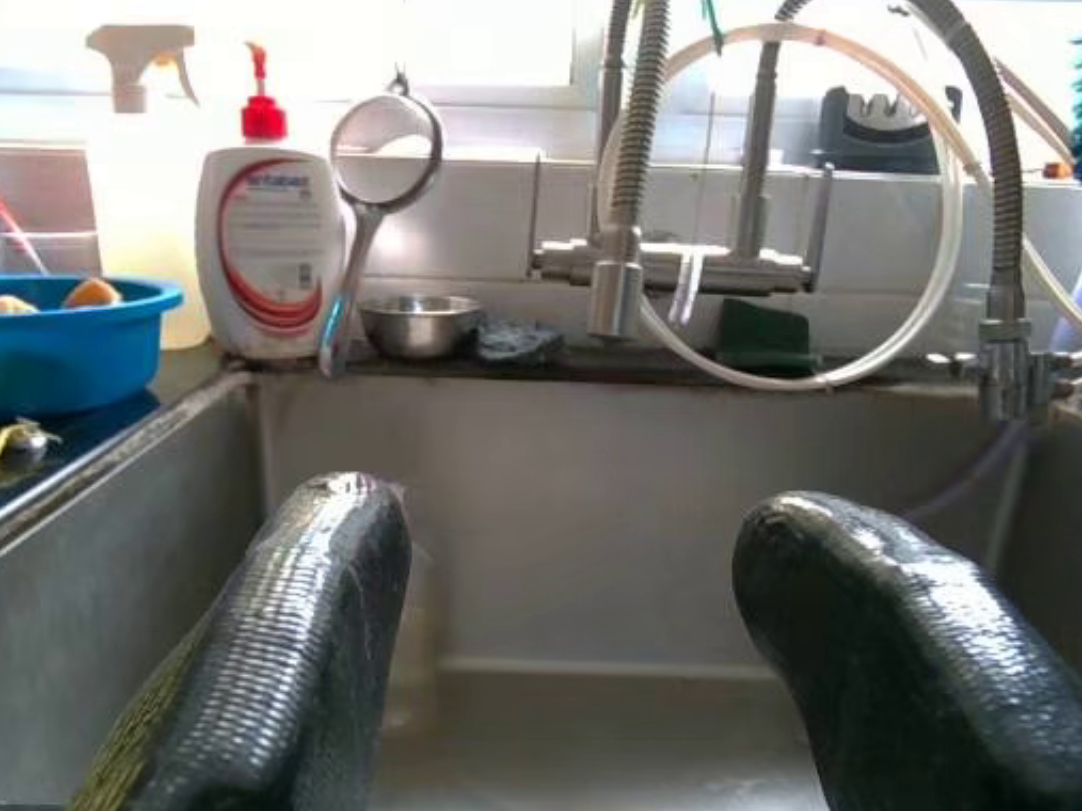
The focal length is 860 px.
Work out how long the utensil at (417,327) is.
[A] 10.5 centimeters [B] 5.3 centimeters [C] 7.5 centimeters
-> [C] 7.5 centimeters
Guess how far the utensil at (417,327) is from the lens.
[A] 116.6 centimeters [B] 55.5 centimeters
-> [B] 55.5 centimeters
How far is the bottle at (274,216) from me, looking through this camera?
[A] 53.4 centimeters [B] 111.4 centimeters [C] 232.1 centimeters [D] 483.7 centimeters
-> [A] 53.4 centimeters
